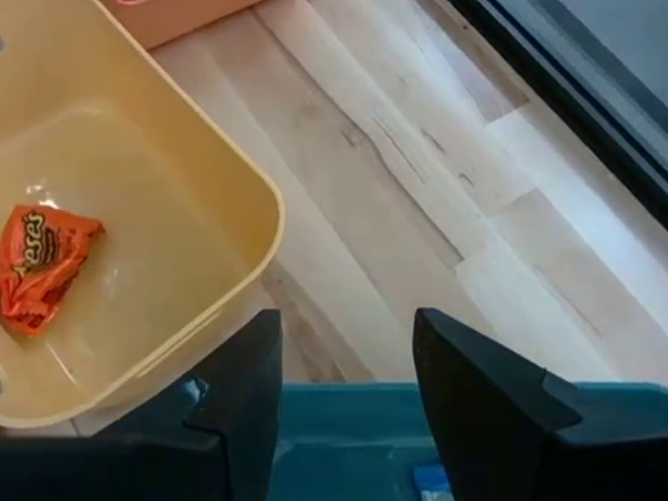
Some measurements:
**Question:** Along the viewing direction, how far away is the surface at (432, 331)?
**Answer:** The surface at (432, 331) has a depth from the camera of 9.6 centimetres.

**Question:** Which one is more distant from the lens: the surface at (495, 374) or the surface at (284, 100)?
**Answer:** Comparing the surface at (495, 374) with the surface at (284, 100), the object at greater depth is the surface at (284, 100).

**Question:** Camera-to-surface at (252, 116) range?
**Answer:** In this image, the depth of the surface at (252, 116) is roughly 33.1 centimetres.

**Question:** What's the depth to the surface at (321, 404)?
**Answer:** From the lens, the surface at (321, 404) is about 20.6 centimetres away.

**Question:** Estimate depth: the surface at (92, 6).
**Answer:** The distance from the camera to the surface at (92, 6) is 25.3 centimetres.

